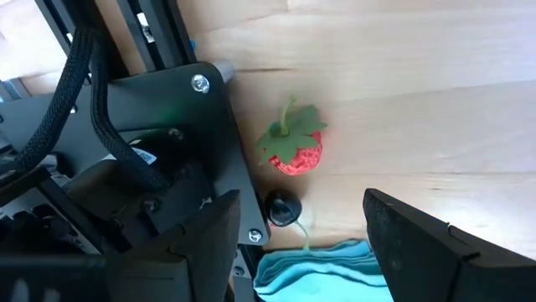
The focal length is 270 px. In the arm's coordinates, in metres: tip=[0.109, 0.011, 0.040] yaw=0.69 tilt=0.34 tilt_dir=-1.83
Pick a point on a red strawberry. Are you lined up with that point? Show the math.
Red strawberry: at (295, 148)
Where the gripper would land: (313, 143)
Gap right in the image ≈ -0.008 m
Gap up in the image ≈ -0.002 m
Image right, in the arm's axes = (cos(yaw), sin(yaw)) = (cos(0.69), sin(0.69)) = (0.771, 0.637)
Image up, in the arm's axes = (-sin(yaw), cos(yaw)) = (-0.637, 0.771)
Move = gap right × image right + gap up × image up = -0.008 × (0.771, 0.637) + (-0.002) × (-0.637, 0.771) = (-0.005, -0.007) m
Goal = tip + move = (0.109, 0.011) + (-0.005, -0.007) = (0.104, 0.004) m
Distance to move = √((-0.005)² + (-0.007)²) = 0.009 m
Lined up (within 0.02 m)? 0.009 < 0.02, so yes
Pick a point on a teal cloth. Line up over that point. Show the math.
Teal cloth: at (326, 270)
Where the gripper would land: (313, 143)
Gap right in the image ≈ 0.018 m
Gap up in the image ≈ -0.106 m
Image right, in the arm's axes = (cos(yaw), sin(yaw)) = (cos(0.69), sin(0.69)) = (0.771, 0.637)
Image up, in the arm's axes = (-sin(yaw), cos(yaw)) = (-0.637, 0.771)
Move = gap right × image right + gap up × image up = 0.018 × (0.771, 0.637) + (-0.106) × (-0.637, 0.771) = (0.081, -0.070) m
Goal = tip + move = (0.109, 0.011) + (0.081, -0.070) = (0.190, -0.059) m
Distance to move = √(0.081² + (-0.070)²) = 0.107 m
Lined up already (within 0.02 m)? 0.107 ≥ 0.02, so no
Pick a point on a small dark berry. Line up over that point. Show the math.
Small dark berry: at (281, 209)
Where the gripper would land: (313, 143)
Gap right in the image ≈ -0.016 m
Gap up in the image ≈ -0.053 m
Image right, in the arm's axes = (cos(yaw), sin(yaw)) = (cos(0.69), sin(0.69)) = (0.771, 0.637)
Image up, in the arm's axes = (-sin(yaw), cos(yaw)) = (-0.637, 0.771)
Move = gap right × image right + gap up × image up = -0.016 × (0.771, 0.637) + (-0.053) × (-0.637, 0.771) = (0.021, -0.051) m
Goal = tip + move = (0.109, 0.011) + (0.021, -0.051) = (0.130, -0.040) m
Distance to move = √(0.021² + (-0.051)²) = 0.055 m
Lined up already (within 0.02 m)? 0.055 ≥ 0.02, so no
